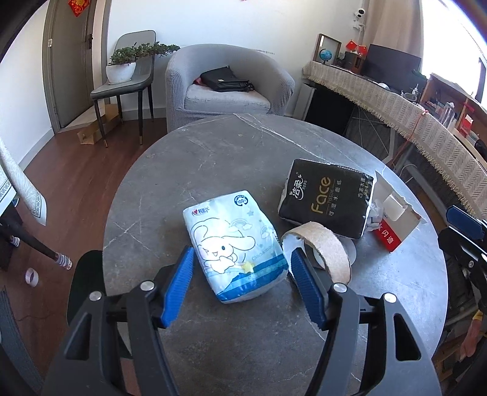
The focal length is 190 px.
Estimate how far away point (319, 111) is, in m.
1.322
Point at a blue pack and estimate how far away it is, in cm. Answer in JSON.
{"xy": [237, 248], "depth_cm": 12.0}
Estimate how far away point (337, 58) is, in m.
1.143
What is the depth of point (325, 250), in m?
0.101
